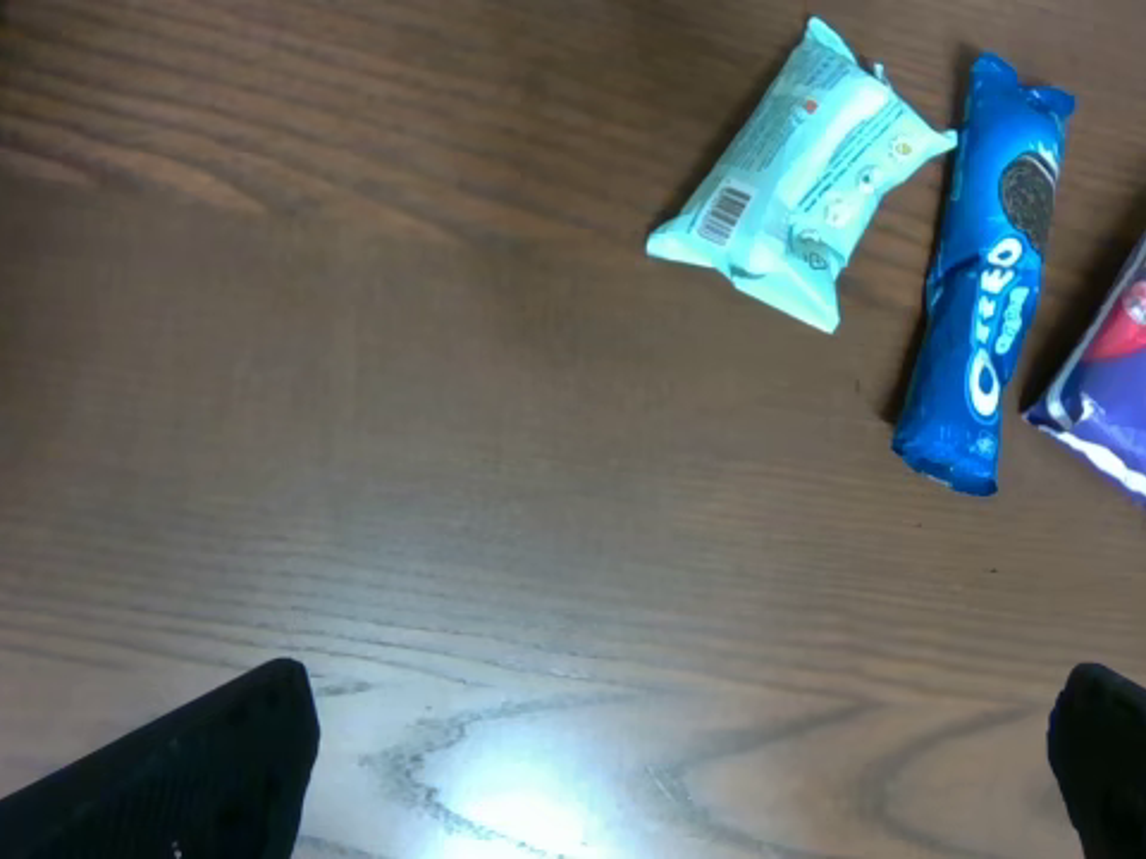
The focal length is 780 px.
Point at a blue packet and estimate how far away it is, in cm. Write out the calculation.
Position in the image: (984, 277)
Endpoints: (942, 480), (1026, 85)
Span in pixels = sqrt((1026 - 942)**2 + (480 - 85)**2) = 404 px
Actual span ~ 18.0 cm
Distance from the camera = focal length * actual span / span in pixels = 780 * 18.0 / 404 = 34.8 cm
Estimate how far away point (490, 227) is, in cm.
32.1
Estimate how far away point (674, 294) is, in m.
0.337
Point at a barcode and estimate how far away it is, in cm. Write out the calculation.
Position in the image: (724, 215)
Endpoints: (711, 239), (739, 186)
Span in pixels = sqrt((739 - 711)**2 + (239 - 186)**2) = 60 px
Actual span ~ 2.4 cm
Distance from the camera = focal length * actual span / span in pixels = 780 * 2.4 / 60 = 31.2 cm
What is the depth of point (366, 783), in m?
0.309
